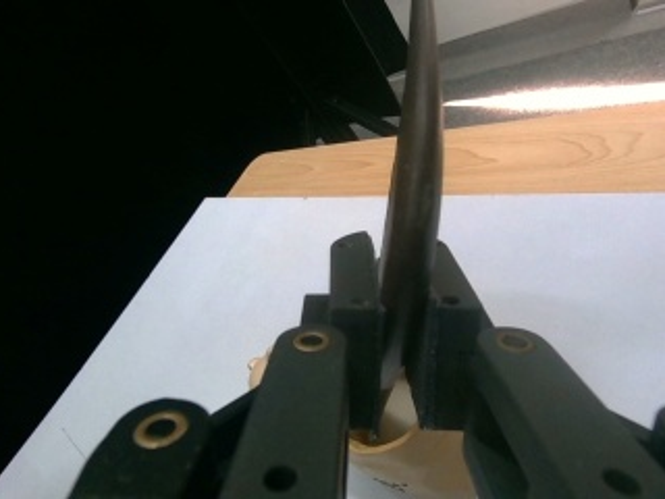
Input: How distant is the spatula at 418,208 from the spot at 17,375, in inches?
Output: roughly 48.8 in
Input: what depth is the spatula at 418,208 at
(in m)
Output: roughly 0.078 m
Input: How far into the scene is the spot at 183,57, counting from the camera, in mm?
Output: roughly 1205 mm
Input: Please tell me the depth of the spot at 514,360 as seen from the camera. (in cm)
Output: roughly 6.7 cm
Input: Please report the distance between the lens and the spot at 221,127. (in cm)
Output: roughly 131.3 cm
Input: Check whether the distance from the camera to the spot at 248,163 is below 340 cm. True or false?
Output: true
